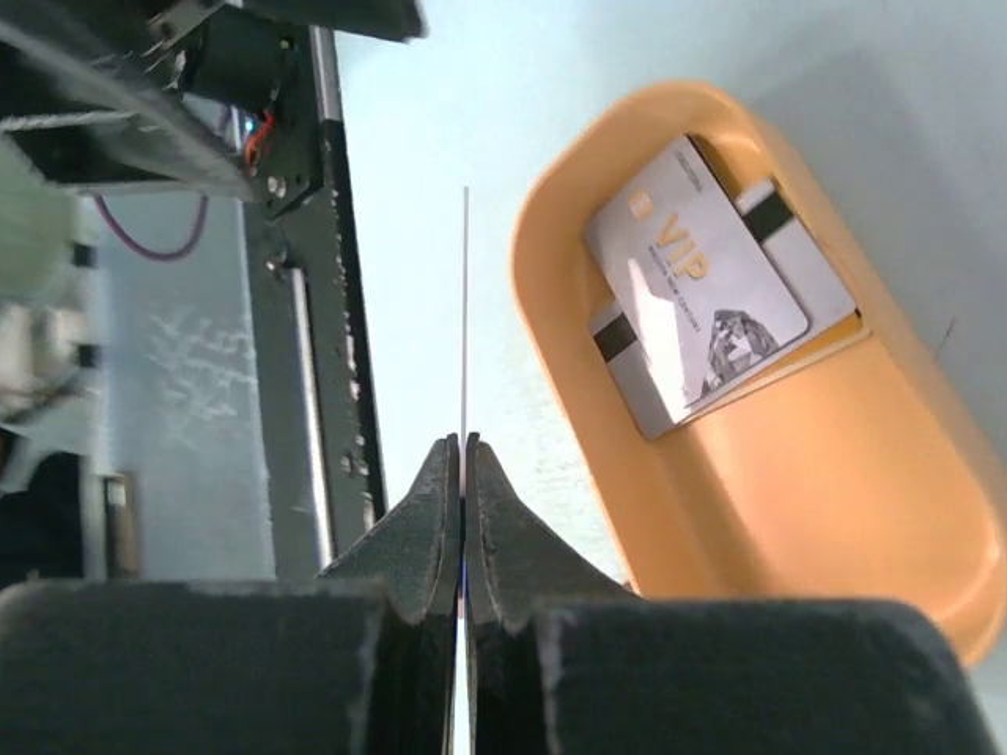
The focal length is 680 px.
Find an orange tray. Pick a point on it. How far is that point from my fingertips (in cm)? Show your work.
Where the fingertips would meet: pixel (462, 454), depth ≈ 14.9 cm
Orange tray: pixel (828, 491), depth ≈ 21.2 cm
Forward = object depth − fingertip depth = 21.2 − 14.9 = 6.3 cm
Right of the fingertips ≈ 11.4 cm
Down from the fingertips ≈ 1.9 cm
Distance = √(forward² + right² + down²) = √(6.3² + 11.4² + 1.9²) = 13.2 cm
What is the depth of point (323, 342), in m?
0.433
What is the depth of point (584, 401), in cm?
25.0
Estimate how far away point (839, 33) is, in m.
0.213
